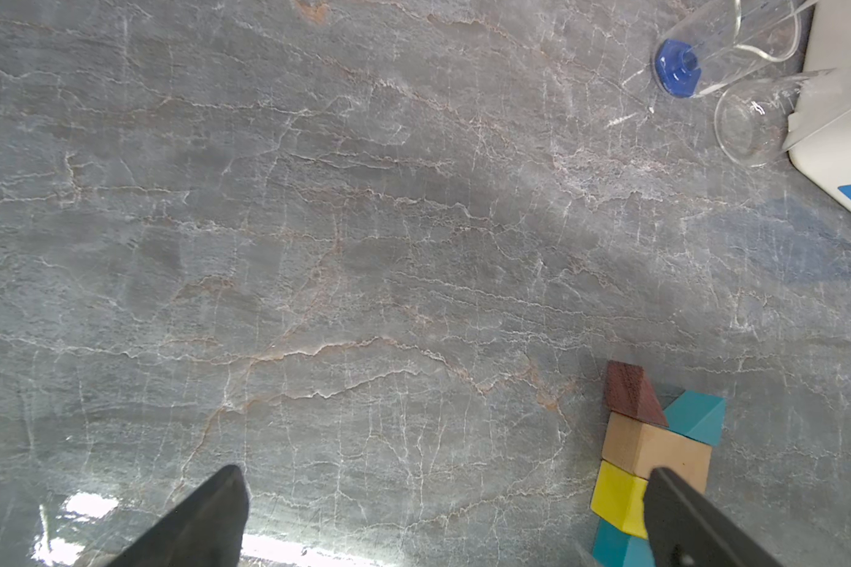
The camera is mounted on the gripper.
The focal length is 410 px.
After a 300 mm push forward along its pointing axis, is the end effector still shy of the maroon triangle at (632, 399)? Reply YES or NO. NO
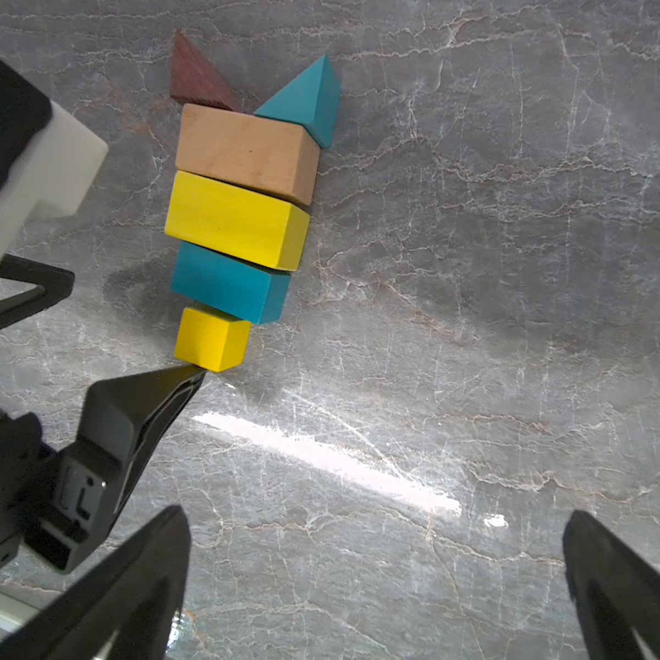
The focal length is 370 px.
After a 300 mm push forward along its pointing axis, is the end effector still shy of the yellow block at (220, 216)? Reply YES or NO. NO
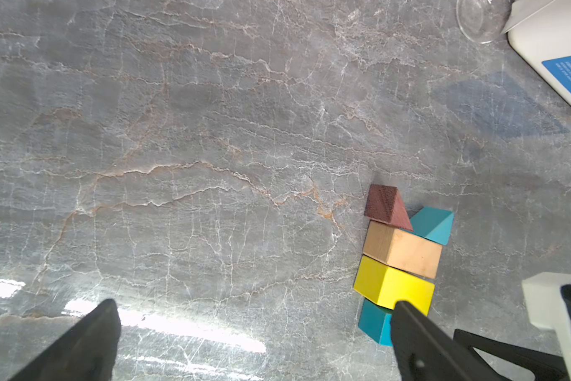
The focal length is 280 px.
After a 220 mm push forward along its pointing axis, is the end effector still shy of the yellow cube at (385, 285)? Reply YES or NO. NO
